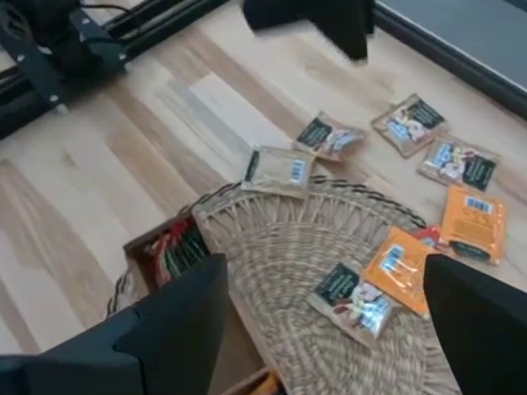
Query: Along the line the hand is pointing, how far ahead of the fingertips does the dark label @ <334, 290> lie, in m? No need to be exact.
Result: Something like 0.26 metres.
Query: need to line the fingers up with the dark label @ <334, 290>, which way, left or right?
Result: Right, that's it.
